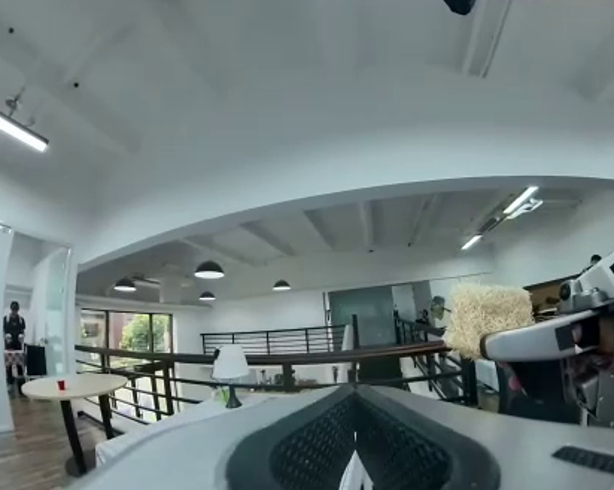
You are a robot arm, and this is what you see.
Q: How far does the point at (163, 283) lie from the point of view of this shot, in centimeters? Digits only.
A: 577.0
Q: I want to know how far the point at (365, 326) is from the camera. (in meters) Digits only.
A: 6.154
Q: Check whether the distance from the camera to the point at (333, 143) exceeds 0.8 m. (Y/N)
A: Y
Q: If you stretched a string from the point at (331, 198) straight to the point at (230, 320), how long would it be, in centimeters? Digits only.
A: 676.4
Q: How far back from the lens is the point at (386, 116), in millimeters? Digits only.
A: 1777
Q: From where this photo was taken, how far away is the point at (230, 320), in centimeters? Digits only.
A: 725.3
